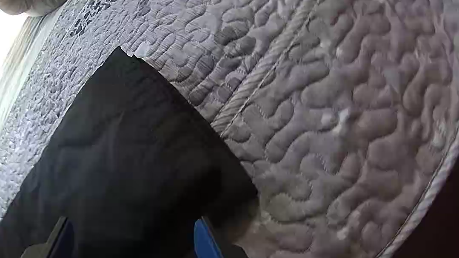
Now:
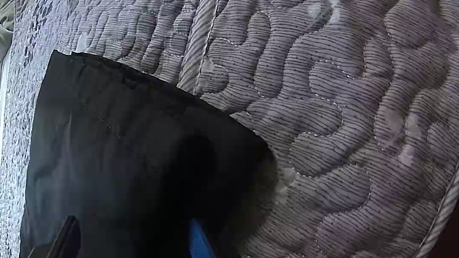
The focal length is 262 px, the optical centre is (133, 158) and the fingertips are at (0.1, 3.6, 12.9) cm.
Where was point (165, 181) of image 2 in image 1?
[186, 191]
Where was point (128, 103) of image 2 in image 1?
[176, 125]
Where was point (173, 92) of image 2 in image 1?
[206, 128]
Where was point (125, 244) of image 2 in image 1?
[137, 225]
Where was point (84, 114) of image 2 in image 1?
[136, 117]
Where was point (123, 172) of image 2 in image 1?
[156, 175]
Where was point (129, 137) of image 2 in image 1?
[170, 151]
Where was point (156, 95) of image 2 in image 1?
[195, 126]
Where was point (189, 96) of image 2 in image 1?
[216, 136]
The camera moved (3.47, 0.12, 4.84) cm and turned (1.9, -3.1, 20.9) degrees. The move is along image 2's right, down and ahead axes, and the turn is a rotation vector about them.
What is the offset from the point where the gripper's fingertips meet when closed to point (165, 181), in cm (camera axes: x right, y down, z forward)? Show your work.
In image 1: (186, 191)
Lens distortion: small
Corrected for the turn = (186, 191) rotated by (-1.9, 3.1, -20.9) degrees = (211, 176)
Shift in x = 211 - 165 = 46 px
Pixels from centre = 211 - 133 = 78 px
Depth = (focal length · move right - pixels from centre · move ahead) / shift = (262 · 3.47 - 78 · 4.84) / 46 = (909.14 - 377.52) / 46 = 531.62 / 46 = 11.6 cm
Right of the camera = (x - centre x) · depth / focal length = (165 - 133) · 11.6 / 262 = 1.4 cm
Down from the camera = (y - centre y) · depth / focal length = (181 - 158) · 11.6 / 262 = 1.0 cm
From the fingertips = (right, down, depth) - fingertips = (1.4, 1.0, 11.6) - (0.1, 3.6, 12.9) = (1.3, -2.6, -1.3) cm
Between the fingers? no
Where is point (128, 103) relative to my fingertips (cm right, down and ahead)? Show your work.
In image 1: (176, 125)
Lens distortion: small
Corrected for the turn = (176, 125) rotated by (-1.9, 3.1, -20.9) degrees = (177, 118)
Shift in x = 177 - 128 = 49 px
Pixels from centre = 177 - 133 = 44 px
Depth = (focal length · move right - pixels from centre · move ahead) / shift = (262 · 3.47 - 44 · 4.84) / 49 = (909.14 - 212.96) / 49 = 696.18 / 49 = 14.2 cm
Right of the camera = (x - centre x) · depth / focal length = (128 - 133) · 14.2 / 262 = -0.3 cm
Down from the camera = (y - centre y) · depth / focal length = (103 - 158) · 14.2 / 262 = -3.0 cm
From the fingertips = (right, down, depth) - fingertips = (-0.3, -3.0, 14.2) - (0.1, 3.6, 12.9) = (-0.4, -6.6, 1.3) cm
Between the fingers? no
